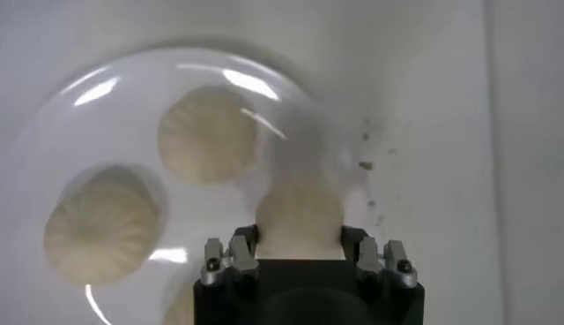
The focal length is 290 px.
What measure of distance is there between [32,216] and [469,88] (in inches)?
18.66

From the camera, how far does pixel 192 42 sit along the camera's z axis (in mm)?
323

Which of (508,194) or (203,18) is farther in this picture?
(203,18)

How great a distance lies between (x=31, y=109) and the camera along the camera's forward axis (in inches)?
11.33

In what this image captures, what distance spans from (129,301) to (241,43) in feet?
0.982

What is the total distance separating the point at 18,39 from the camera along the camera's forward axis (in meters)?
0.291

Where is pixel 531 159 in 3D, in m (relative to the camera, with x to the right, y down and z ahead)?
(0.223, -0.004, 0.259)

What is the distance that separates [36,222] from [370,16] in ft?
1.431

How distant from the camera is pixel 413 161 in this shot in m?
0.353

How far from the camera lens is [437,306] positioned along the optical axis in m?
0.342

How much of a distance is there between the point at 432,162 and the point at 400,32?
6.63 inches

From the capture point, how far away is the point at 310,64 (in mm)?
349

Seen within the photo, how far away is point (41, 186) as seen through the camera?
0.892ft

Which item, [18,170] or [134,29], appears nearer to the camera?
[18,170]

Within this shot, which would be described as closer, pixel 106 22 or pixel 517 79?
pixel 517 79

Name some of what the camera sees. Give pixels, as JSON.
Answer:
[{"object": "held baozi", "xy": [300, 218]}, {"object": "plate", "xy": [71, 115]}]

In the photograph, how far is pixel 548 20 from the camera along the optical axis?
244mm

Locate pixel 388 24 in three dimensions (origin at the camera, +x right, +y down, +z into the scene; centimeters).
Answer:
(13.2, -17.9, 36.8)
